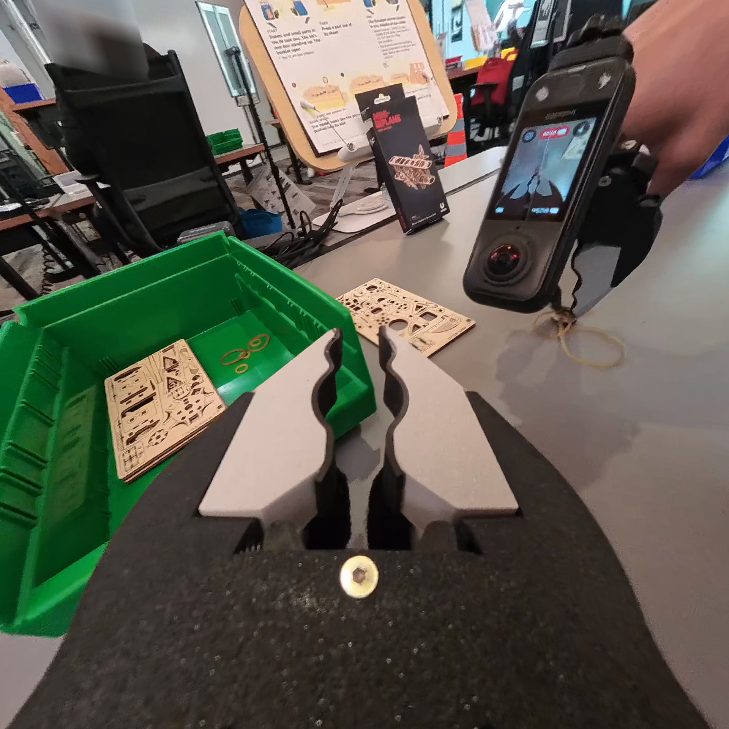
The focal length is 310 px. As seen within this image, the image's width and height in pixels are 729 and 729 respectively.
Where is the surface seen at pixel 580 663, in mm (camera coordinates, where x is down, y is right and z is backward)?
(40, 29, -41)

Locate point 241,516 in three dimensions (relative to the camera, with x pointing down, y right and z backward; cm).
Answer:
(3.1, -2.5, -6.2)

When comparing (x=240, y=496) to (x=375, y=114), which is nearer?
(x=240, y=496)

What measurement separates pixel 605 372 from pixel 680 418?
5.2 centimetres

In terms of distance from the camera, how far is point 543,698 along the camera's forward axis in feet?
0.126

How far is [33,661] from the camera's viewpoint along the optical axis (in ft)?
0.551

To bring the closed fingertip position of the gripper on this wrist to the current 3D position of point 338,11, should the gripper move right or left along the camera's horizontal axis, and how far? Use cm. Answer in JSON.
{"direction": "left", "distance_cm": 4.0}

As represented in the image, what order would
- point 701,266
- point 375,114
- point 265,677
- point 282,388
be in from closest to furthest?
point 265,677 < point 282,388 < point 701,266 < point 375,114

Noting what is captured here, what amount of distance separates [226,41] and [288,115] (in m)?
1.537

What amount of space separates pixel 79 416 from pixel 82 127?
142.3cm

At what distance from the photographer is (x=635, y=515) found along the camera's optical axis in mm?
167

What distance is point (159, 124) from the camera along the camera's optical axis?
1261 millimetres

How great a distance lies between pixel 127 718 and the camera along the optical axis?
37 millimetres

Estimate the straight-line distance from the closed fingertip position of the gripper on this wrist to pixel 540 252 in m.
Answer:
0.092

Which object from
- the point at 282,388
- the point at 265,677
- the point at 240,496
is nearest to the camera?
the point at 265,677

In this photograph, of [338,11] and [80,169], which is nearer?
[338,11]

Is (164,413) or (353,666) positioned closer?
(353,666)

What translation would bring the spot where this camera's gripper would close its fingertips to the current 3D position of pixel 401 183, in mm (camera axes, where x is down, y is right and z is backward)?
(-273, 58, -334)

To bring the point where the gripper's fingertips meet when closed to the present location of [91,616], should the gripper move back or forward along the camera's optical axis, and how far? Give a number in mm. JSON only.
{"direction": "back", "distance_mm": 104}

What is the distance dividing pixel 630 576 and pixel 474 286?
0.531ft

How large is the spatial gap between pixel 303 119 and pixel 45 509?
54.1cm

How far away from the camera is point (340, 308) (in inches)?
7.25

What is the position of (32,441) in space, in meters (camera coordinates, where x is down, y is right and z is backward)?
(0.052, -0.223, -0.205)

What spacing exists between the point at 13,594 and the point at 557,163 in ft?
1.056

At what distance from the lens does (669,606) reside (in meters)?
0.139

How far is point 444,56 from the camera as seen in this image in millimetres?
3691

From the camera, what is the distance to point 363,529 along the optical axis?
7.38 inches
